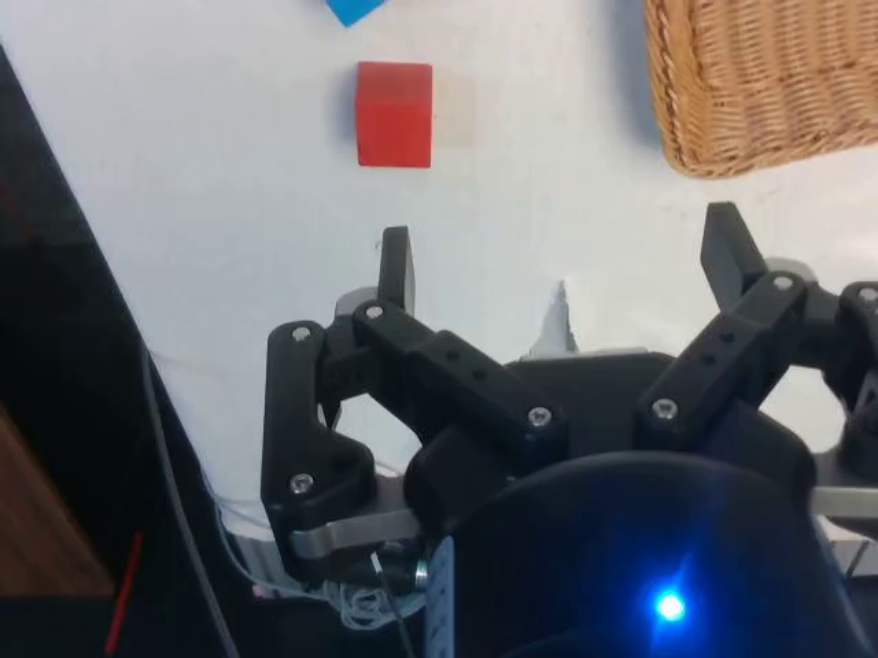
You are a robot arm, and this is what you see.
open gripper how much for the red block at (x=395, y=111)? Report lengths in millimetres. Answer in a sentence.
The physical width of the red block at (x=395, y=111) comes out to 50 millimetres.
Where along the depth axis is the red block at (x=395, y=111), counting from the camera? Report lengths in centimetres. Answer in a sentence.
The red block at (x=395, y=111) is at a depth of 52.9 centimetres.
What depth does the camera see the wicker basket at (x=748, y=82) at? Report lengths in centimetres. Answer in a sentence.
Seen from the camera, the wicker basket at (x=748, y=82) lies at a depth of 55.5 centimetres.
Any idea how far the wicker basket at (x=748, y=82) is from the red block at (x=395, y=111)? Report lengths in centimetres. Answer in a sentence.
The vector from the wicker basket at (x=748, y=82) to the red block at (x=395, y=111) has a length of 23.4 centimetres.
